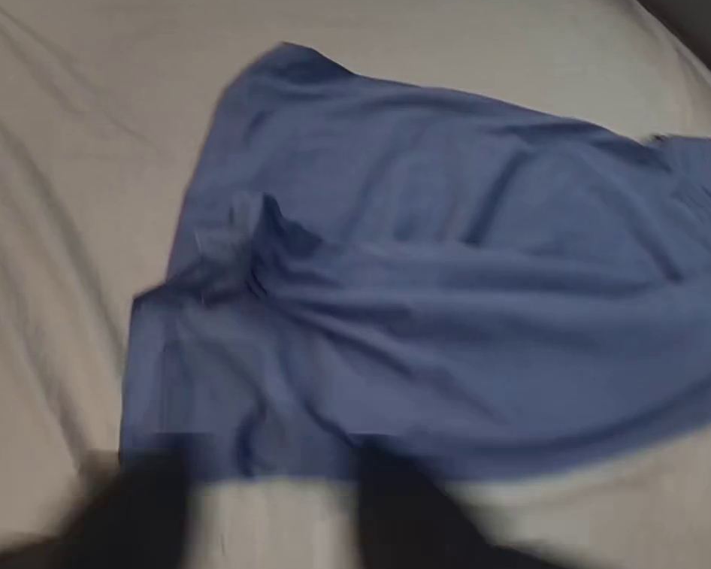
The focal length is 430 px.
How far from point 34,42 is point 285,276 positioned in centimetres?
40.0

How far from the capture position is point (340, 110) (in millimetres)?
338

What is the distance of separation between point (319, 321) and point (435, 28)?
1.346 feet

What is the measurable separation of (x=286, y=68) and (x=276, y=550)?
0.355 m

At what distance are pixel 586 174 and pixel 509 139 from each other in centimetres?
8.8

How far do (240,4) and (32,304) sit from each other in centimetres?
39.9

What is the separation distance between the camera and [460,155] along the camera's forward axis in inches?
13.42

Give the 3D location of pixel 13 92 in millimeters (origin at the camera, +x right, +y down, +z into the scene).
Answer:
(-311, -179, 278)

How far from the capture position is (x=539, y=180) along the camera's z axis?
0.351 meters

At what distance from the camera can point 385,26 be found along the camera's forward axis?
1.415 ft

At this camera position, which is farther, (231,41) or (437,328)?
(231,41)

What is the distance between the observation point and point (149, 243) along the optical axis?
24.2 centimetres

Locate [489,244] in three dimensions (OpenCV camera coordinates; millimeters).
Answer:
(98, -28, 301)

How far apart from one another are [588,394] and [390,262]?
16.4cm

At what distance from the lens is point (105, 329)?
0.210 meters

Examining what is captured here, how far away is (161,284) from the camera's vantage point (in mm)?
230

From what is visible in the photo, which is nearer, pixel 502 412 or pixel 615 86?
pixel 502 412

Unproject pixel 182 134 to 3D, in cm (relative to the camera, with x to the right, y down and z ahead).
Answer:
(-12.8, -11.4, 29.0)

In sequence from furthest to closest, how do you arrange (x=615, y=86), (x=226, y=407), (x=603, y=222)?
(x=615, y=86)
(x=603, y=222)
(x=226, y=407)

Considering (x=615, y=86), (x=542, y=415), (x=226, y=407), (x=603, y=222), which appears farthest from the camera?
(x=615, y=86)

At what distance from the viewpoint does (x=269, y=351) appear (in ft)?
0.744

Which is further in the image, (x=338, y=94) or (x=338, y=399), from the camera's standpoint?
(x=338, y=94)

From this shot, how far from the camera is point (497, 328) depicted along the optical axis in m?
0.265
